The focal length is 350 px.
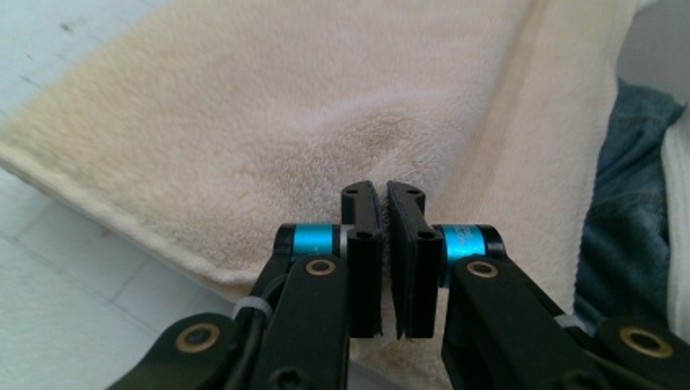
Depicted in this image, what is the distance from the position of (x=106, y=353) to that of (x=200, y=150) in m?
0.073

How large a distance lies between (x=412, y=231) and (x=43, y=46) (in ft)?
0.728

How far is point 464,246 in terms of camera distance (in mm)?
81

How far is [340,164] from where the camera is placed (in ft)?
0.430

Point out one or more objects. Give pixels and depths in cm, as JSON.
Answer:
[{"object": "towel", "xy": [244, 122], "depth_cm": 14.5}]

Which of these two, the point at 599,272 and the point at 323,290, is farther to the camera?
the point at 599,272

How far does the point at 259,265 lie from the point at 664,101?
1.181ft

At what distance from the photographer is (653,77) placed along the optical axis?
1038 millimetres

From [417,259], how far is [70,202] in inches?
3.86

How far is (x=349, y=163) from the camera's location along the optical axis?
0.132 metres

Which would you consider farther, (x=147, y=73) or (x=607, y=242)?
(x=607, y=242)

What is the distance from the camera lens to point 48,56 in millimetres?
182

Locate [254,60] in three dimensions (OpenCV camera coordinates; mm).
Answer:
(-43, -63, 165)

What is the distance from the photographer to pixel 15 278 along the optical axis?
12.1cm

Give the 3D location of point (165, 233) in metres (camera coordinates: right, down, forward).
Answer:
(-0.052, 0.011, 0.101)

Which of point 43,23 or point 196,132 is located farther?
point 43,23

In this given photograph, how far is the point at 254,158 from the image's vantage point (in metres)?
0.133

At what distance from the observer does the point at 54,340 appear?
0.111m
